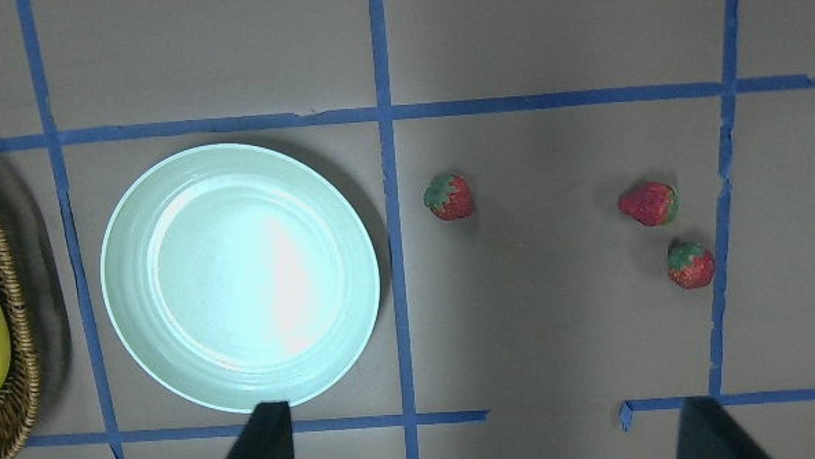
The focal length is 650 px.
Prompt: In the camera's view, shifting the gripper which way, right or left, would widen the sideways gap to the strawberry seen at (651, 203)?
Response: left

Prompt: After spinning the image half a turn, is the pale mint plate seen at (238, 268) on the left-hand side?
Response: no

